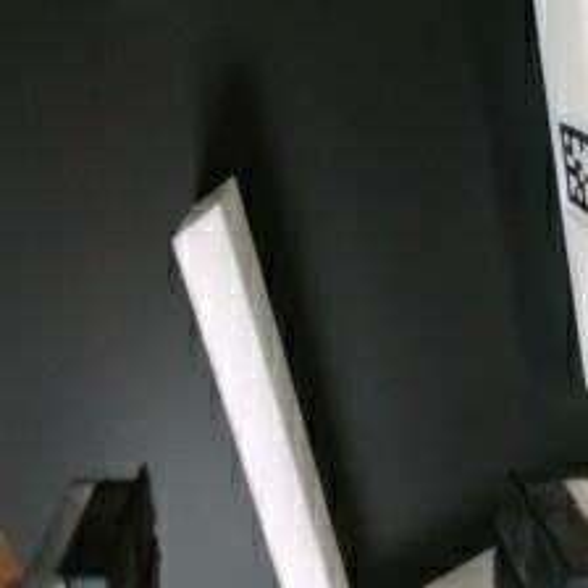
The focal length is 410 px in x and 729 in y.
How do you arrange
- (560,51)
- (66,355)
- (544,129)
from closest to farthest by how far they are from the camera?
1. (560,51)
2. (544,129)
3. (66,355)

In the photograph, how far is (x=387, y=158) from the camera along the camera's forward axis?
179 millimetres

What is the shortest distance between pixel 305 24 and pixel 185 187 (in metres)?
0.066

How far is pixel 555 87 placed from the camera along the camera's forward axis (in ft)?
0.529

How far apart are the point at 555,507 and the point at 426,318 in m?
0.120

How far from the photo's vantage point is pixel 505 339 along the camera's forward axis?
19.3cm

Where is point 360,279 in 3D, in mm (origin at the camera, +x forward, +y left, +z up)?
(190, -29, 3)

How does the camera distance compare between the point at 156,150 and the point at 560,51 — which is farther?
the point at 156,150

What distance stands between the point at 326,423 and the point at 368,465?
2.5 cm

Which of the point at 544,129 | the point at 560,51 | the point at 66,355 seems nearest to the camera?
the point at 560,51

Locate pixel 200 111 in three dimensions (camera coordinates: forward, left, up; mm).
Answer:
(178, 42, 43)

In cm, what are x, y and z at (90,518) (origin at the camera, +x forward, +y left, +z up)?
(7.3, 3.7, -2.3)

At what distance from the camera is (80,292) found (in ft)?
0.640

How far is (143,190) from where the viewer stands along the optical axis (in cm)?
18.5

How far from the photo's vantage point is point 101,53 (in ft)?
0.573

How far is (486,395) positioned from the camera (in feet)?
0.652

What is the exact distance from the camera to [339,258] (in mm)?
188

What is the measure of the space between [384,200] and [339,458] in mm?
76

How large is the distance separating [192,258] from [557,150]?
0.148 m

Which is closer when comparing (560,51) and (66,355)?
(560,51)

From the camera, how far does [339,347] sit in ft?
0.646

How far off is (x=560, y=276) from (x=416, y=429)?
7.5 cm

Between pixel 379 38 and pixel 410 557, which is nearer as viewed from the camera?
pixel 379 38
